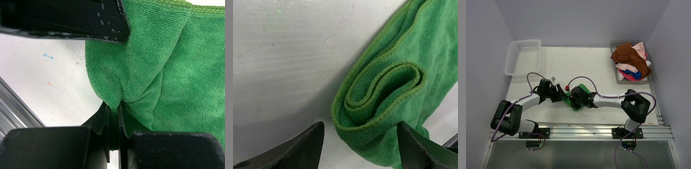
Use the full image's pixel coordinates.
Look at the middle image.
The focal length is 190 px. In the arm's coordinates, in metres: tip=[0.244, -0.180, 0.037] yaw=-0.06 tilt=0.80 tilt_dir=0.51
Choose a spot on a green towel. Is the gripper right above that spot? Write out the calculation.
Green towel: at (407, 77)
Spot straight below the gripper: (361, 123)
Gap right in the image ≈ 0.042 m
Gap up in the image ≈ 0.031 m
Image right, in the arm's axes = (cos(yaw), sin(yaw)) = (cos(-0.06), sin(-0.06)) = (0.998, -0.060)
Image up, in the arm's axes = (-sin(yaw), cos(yaw)) = (0.060, 0.998)
Move = gap right × image right + gap up × image up = 0.042 × (0.998, -0.060) + 0.031 × (0.060, 0.998) = (0.044, 0.028) m
Target = tip + move = (0.244, -0.180) + (0.044, 0.028) = (0.288, -0.152) m
Length of the move = √(0.044² + 0.028²) = 0.052 m
Lined up (within 0.02 m)? 0.052 ≥ 0.02, so no
